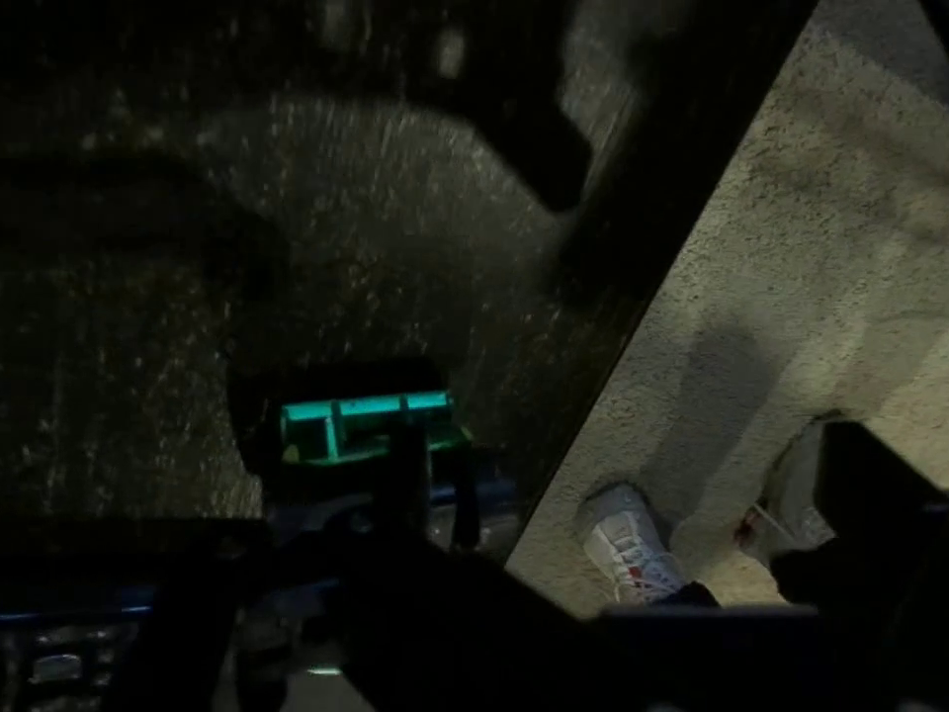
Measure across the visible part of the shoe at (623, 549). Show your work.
Physical span ≈ 9.2 cm
Edges: (595, 564), (657, 532)
Span in pixels = sqrt((657 - 595)^2 + (564 - 532)^2) = 70 px
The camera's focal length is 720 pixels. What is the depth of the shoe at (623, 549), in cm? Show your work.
Distance from the camera = focal length * physical span / span in pixels = 720 * 9.2 / 70 = 94.6 cm
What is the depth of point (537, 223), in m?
0.194
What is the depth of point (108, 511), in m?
0.207
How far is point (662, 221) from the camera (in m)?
0.208
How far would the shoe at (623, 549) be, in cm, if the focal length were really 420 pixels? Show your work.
Distance from the camera = focal length * physical span / span in pixels = 420 * 9.2 / 70 = 55.2 cm
